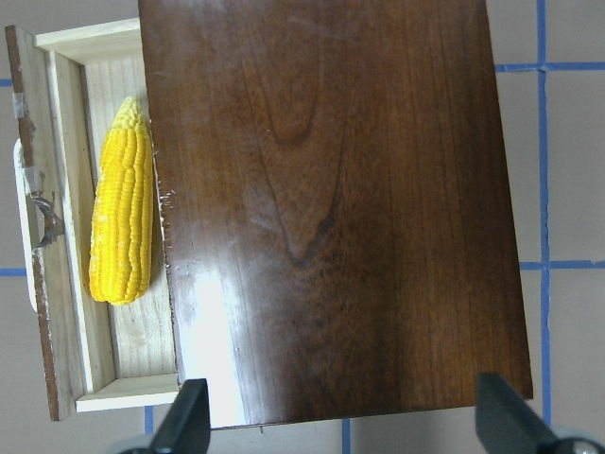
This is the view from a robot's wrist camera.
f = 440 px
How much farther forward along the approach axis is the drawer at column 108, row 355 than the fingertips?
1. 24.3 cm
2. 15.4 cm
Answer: 1
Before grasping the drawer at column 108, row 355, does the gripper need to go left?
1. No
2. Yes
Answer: 2
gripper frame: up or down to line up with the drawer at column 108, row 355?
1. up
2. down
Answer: 2
